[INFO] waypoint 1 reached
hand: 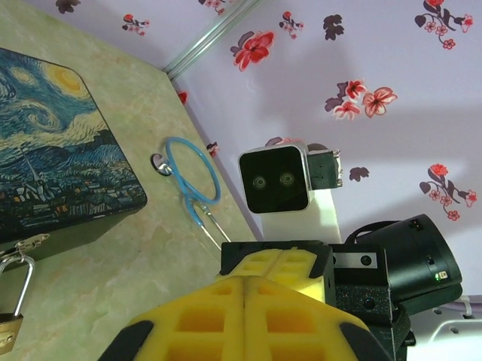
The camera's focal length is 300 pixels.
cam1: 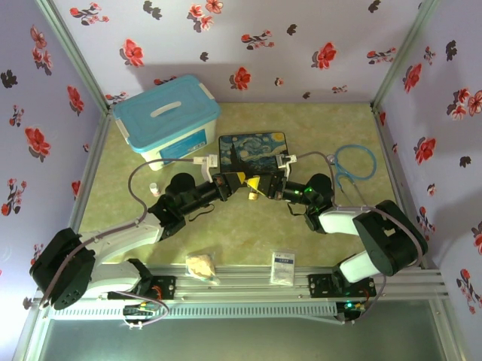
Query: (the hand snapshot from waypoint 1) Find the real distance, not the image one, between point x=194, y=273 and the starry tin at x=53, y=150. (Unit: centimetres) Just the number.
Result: 26.8
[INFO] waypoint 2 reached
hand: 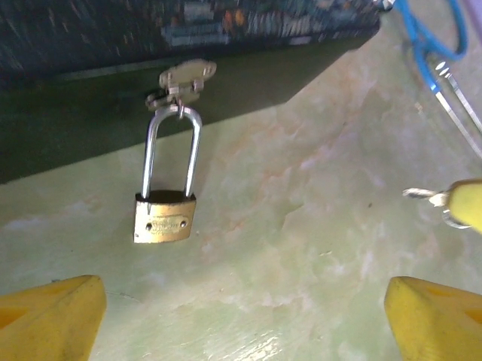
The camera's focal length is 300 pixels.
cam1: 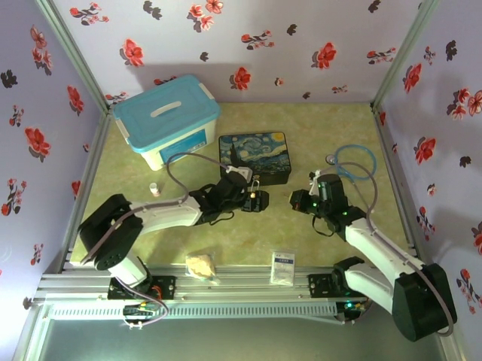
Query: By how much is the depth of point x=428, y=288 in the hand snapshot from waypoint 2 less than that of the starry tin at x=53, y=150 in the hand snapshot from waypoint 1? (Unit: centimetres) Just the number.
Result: 16.7
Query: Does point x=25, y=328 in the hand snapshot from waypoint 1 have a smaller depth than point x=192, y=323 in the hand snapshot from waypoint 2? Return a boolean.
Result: false
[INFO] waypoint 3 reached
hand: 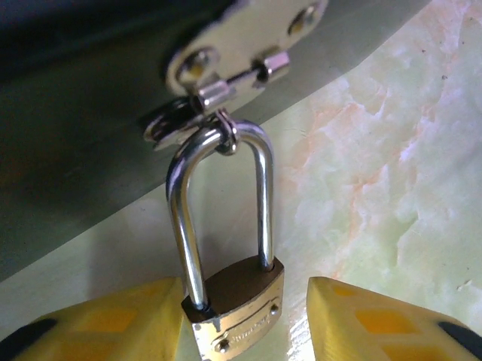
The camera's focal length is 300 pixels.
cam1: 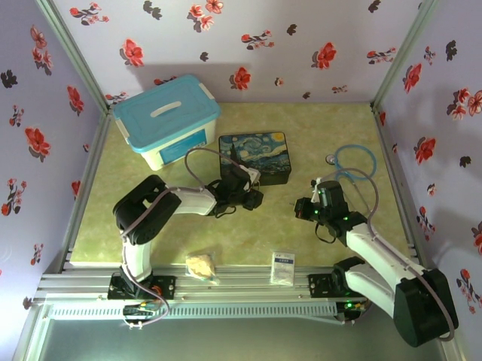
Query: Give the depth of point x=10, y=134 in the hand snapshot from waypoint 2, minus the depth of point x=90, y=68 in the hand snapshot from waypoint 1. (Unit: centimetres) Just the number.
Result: -41.5
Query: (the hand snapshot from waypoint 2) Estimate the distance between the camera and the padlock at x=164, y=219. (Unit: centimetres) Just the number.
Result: 14.7
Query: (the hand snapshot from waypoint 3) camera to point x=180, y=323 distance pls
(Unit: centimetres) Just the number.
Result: 9.0
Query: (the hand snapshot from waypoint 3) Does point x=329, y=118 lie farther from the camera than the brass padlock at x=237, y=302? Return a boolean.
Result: true
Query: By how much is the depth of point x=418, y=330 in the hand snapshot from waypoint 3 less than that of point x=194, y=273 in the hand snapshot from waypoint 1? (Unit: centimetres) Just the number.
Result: 37.9
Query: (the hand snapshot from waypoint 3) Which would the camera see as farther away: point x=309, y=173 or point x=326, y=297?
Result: point x=309, y=173
